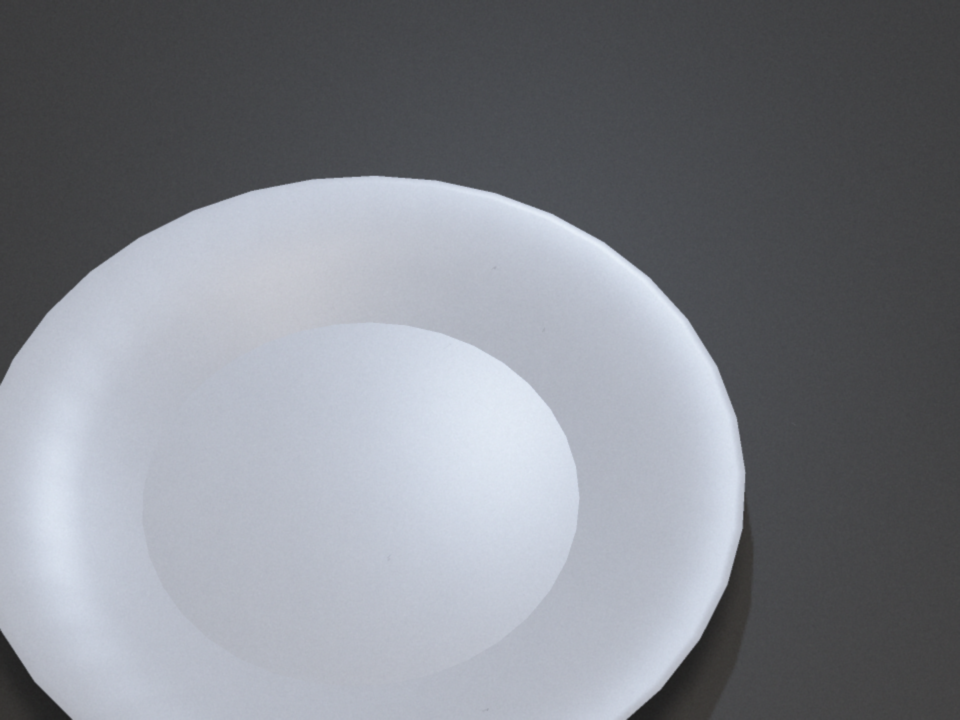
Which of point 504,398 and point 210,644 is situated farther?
point 504,398

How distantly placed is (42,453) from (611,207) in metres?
0.210

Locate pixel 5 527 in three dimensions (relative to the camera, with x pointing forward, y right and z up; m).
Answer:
(0.788, -0.142, -0.050)

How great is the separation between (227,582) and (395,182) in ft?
0.505

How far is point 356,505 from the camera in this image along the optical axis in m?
0.807

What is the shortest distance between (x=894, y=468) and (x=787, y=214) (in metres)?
0.106

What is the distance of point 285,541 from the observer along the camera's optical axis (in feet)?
2.623

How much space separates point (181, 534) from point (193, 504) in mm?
11

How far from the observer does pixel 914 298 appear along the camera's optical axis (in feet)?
2.820

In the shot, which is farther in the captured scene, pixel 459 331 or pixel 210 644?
pixel 459 331

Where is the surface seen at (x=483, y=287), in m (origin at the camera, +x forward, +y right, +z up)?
(0.850, 0.001, 0.023)

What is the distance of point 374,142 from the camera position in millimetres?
902

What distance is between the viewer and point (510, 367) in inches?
33.01

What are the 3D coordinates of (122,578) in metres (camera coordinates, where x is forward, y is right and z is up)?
(0.788, -0.107, -0.065)

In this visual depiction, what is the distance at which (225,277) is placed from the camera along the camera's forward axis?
85.1cm

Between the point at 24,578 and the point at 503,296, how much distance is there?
18.0 centimetres

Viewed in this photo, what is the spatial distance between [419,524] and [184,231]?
0.131 m

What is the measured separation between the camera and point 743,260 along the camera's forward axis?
870 mm

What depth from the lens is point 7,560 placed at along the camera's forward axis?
0.780 metres

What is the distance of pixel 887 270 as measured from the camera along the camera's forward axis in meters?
0.867
